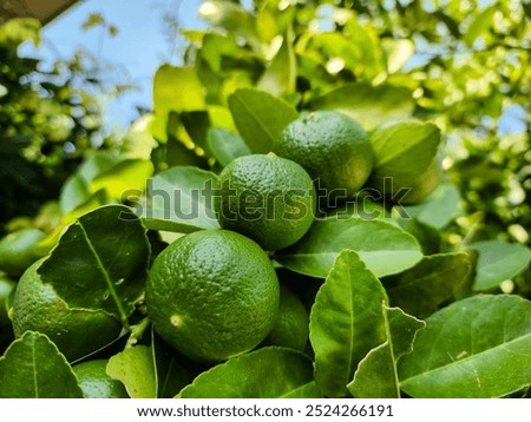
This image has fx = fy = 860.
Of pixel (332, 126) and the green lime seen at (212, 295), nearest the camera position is the green lime seen at (212, 295).
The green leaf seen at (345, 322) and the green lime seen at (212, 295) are 1.9 inches apart.
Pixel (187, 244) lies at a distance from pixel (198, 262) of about 0.5 inches.
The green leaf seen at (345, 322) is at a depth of 11.8 inches.
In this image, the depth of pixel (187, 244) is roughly 12.4 inches.
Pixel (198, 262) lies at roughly 12.1 inches from the camera.
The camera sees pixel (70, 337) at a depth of 12.5 inches.
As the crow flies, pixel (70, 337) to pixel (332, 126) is 5.6 inches.
